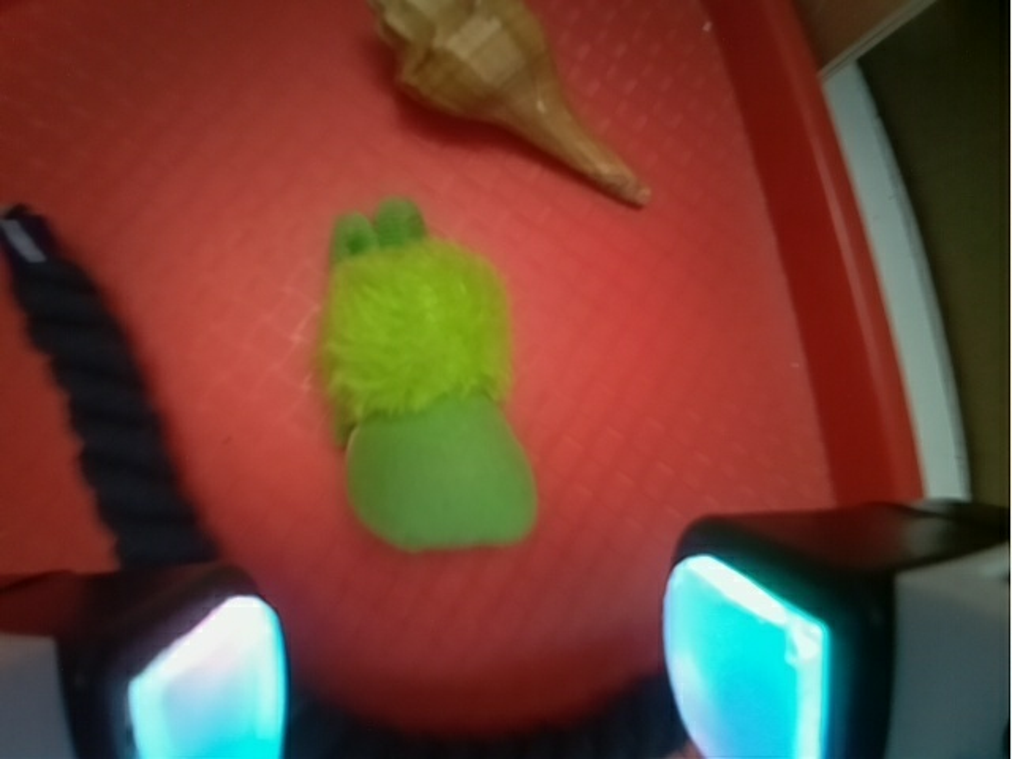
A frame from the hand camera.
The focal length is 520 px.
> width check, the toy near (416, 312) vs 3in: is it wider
No.
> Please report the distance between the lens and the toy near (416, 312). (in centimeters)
The depth is 9.2cm.
